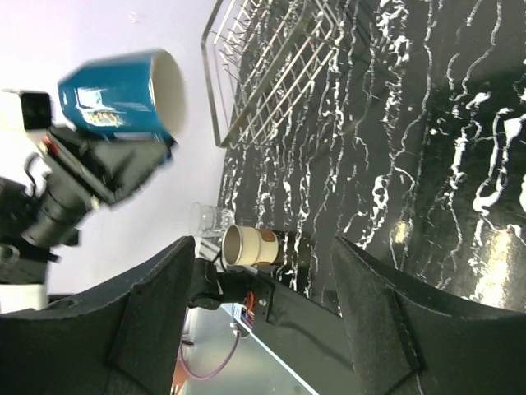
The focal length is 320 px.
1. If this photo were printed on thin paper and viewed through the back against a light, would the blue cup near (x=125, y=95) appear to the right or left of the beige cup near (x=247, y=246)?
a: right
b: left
a
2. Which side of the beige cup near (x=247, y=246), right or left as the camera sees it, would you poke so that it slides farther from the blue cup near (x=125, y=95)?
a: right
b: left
b
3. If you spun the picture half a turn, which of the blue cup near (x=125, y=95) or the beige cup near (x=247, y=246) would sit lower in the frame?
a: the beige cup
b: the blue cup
b
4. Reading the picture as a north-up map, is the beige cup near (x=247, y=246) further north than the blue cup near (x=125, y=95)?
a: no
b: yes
a
